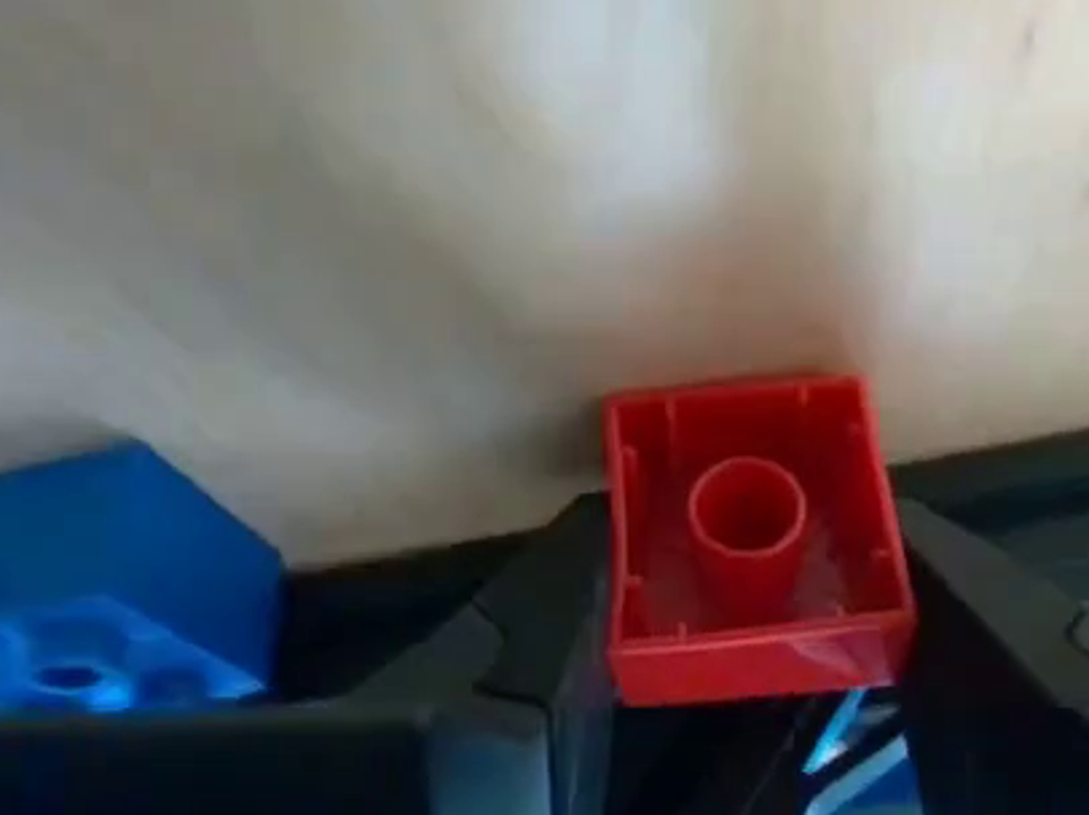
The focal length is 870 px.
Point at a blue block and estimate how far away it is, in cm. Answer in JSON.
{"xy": [38, 593], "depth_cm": 8.7}
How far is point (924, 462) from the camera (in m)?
0.12
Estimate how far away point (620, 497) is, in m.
0.10
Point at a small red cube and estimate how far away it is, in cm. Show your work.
Location: (752, 572)
Edge pixels: (744, 382), (766, 694)
Span in the image = sqrt((766 - 744)^2 + (694 - 382)^2) = 313 px
True span ≈ 3.4 cm
Distance = focal length * true span / span in the image = 870 * 3.4 / 313 = 9.5 cm
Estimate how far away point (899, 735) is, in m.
0.11
